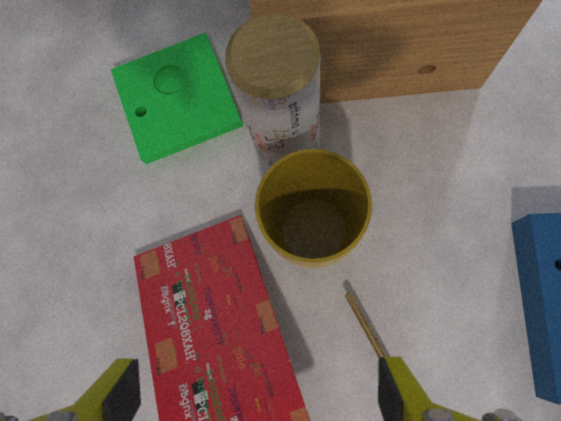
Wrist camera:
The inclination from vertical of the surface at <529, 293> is 0°.
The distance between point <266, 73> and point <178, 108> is 6 inches.
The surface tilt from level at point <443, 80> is 90°.
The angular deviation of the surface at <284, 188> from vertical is 6°.
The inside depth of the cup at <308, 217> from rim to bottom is 3 inches.
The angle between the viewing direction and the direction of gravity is 14°.
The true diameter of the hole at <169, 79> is 1 inch.
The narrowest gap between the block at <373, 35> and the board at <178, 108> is 1 inch.
